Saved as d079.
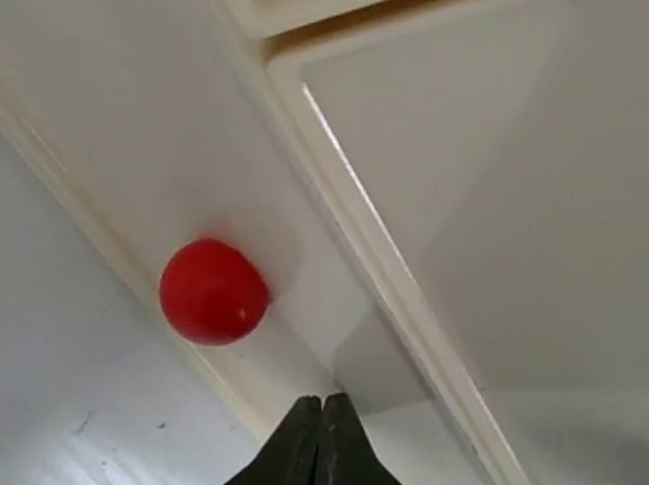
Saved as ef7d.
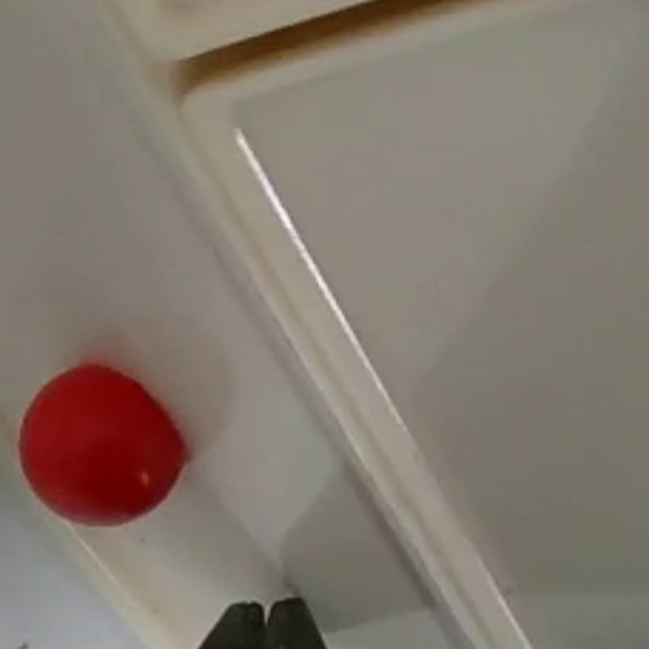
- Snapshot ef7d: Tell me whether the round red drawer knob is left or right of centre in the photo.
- left
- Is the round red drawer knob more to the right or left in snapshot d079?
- left
